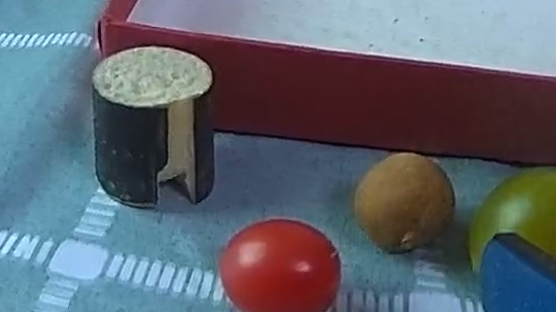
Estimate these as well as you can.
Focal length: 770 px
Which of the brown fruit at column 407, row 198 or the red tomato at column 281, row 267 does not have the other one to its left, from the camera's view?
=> the red tomato
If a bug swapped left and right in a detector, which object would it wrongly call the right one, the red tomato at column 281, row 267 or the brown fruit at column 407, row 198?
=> the red tomato
